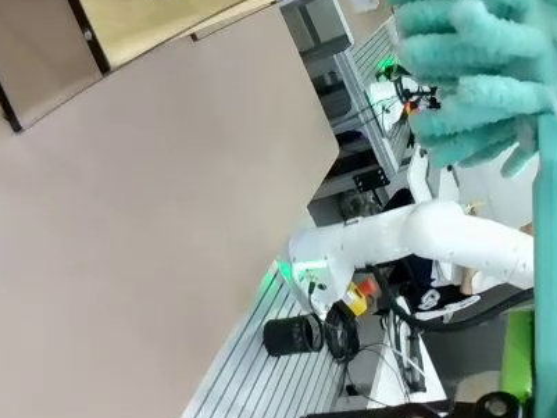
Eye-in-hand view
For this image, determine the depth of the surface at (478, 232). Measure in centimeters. ~112.9 cm
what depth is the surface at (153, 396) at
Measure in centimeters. ~58.4 cm
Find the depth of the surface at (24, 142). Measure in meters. ~0.507 m
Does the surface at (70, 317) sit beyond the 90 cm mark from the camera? no
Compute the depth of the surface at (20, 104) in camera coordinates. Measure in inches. ~20.0 in
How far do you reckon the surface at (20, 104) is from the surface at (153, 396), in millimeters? ~379 mm
